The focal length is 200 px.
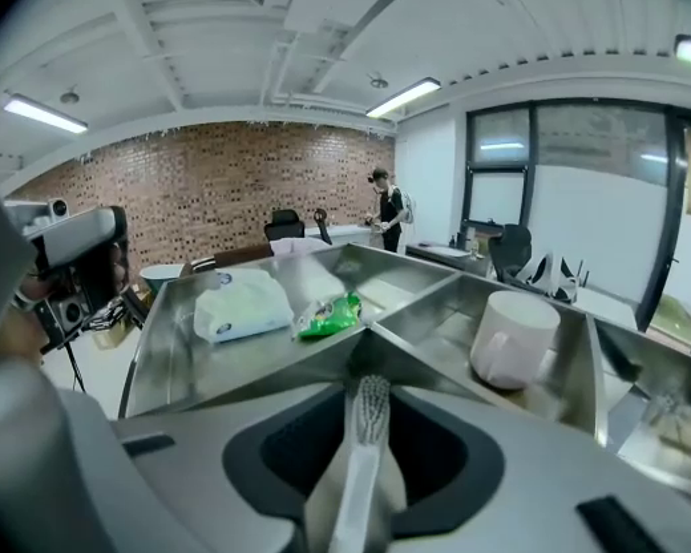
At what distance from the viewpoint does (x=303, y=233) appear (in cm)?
288.5

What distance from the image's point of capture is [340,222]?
393.0 centimetres

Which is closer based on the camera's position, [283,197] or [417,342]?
[417,342]

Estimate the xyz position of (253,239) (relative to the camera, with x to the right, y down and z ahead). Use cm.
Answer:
(-162.7, -64.4, 342.0)

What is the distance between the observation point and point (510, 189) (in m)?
2.048

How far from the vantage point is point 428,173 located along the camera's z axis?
9.494 ft

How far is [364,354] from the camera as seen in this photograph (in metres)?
0.207

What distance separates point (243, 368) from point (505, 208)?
3.177 m

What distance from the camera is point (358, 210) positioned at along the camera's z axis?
396.3 centimetres

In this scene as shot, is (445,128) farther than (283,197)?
No

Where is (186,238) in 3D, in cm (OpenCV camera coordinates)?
(-267.6, -64.7, 296.3)

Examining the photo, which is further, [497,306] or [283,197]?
[283,197]

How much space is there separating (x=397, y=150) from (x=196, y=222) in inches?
148.70

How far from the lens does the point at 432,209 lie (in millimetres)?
2968

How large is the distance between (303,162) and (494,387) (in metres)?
3.832

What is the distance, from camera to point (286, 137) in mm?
2979

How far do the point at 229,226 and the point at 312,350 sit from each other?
3.696m
